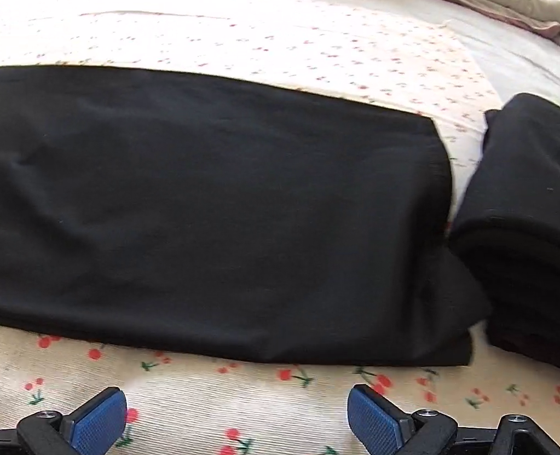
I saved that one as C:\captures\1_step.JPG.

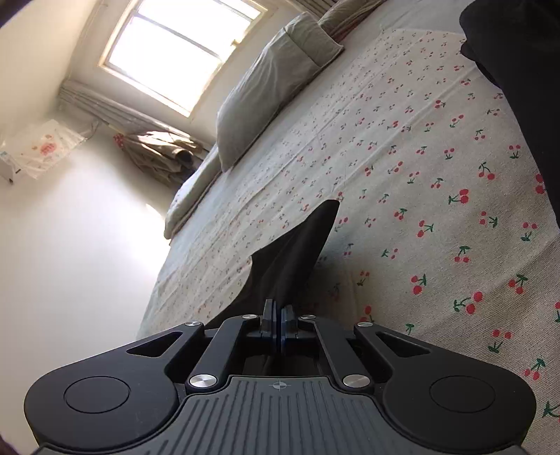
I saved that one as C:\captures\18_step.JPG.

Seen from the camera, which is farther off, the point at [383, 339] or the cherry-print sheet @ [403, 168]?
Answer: the cherry-print sheet @ [403, 168]
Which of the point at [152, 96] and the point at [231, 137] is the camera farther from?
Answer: the point at [152, 96]
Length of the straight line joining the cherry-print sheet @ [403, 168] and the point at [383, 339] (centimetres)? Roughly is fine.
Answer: 19 cm
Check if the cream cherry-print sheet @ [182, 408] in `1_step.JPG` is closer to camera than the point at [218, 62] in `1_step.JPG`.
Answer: yes
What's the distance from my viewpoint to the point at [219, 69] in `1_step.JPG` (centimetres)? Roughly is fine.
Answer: 38 cm
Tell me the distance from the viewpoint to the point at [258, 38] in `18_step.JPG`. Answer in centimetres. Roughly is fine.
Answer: 187 cm
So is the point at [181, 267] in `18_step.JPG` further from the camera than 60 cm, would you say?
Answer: yes
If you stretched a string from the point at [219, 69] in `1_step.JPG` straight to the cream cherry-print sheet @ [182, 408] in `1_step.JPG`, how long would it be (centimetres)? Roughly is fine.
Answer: 32 cm
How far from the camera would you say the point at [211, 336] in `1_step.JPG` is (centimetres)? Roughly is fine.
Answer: 17 cm
